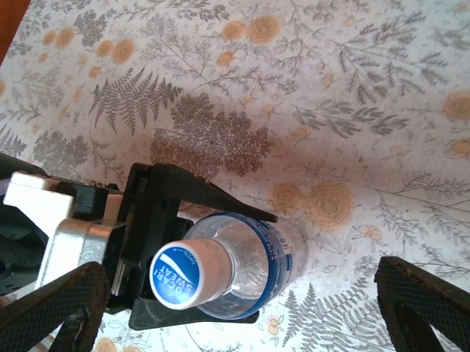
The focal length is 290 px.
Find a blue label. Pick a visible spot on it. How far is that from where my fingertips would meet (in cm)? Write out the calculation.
Where the fingertips would meet: pixel (242, 274), depth ≈ 9.6 cm
Blue label: pixel (175, 269), depth ≈ 12.7 cm
Forward = object depth − fingertip depth = 12.7 − 9.6 = 3.1 cm
Right of the fingertips ≈ -2.9 cm
Down from the fingertips ≈ 0.8 cm
Distance = √(forward² + right² + down²) = √(3.1² + (-2.9)² + 0.8²) = 4.3 cm
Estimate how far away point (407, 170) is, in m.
0.25
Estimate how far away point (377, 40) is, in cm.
28.4
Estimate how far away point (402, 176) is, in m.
0.25
